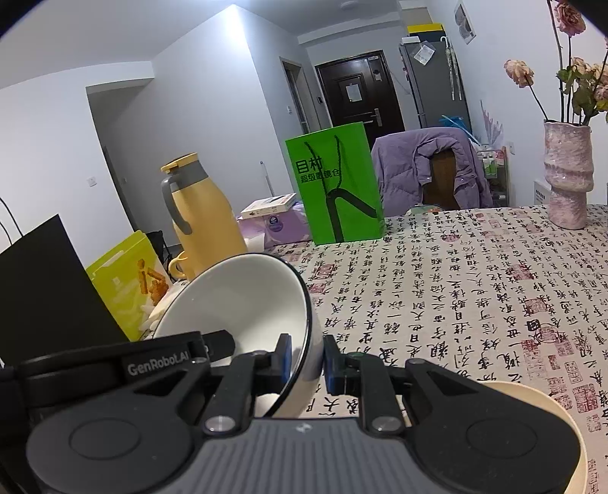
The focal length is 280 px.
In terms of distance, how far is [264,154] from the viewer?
9.176ft

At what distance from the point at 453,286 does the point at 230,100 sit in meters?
3.018

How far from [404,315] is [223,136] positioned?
10.016ft

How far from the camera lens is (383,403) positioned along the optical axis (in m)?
0.064

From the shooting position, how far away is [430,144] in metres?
1.074

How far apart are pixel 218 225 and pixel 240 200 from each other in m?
2.737

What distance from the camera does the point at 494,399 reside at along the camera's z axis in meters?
0.057

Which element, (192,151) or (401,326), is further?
(192,151)

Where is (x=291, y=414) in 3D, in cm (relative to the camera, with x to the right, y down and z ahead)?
(-0.5, 5.5, 10.3)

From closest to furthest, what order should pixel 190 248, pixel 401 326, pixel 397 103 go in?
1. pixel 401 326
2. pixel 190 248
3. pixel 397 103

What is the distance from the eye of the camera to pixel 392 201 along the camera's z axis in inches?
47.38

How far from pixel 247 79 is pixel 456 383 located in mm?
3152

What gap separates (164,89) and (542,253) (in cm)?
383.5

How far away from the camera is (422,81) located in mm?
2266

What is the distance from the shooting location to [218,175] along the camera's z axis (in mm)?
3065

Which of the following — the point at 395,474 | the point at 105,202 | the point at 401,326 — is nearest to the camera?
the point at 395,474

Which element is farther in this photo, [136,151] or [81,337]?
[136,151]

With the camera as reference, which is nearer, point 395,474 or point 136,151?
point 395,474

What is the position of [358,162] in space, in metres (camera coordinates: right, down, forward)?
(0.119, -0.248, 0.583)

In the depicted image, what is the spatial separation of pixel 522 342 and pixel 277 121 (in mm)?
3041

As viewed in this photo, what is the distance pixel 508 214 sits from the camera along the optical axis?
576mm

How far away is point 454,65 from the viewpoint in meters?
2.007

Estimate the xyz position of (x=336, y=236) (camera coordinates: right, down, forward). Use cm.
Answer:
(7.9, -9.4, 69.0)
